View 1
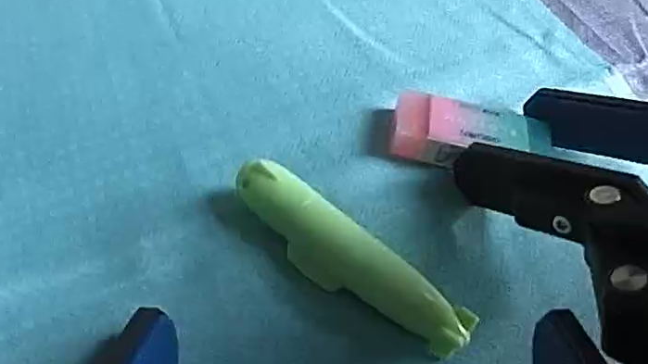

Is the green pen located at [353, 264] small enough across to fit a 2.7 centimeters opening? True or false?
true
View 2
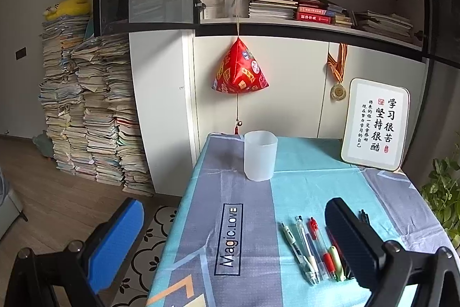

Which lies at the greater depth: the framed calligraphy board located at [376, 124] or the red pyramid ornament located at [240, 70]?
red pyramid ornament
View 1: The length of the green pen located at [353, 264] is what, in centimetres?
6.7
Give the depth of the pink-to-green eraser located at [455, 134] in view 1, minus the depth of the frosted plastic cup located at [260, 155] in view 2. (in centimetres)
-30.2
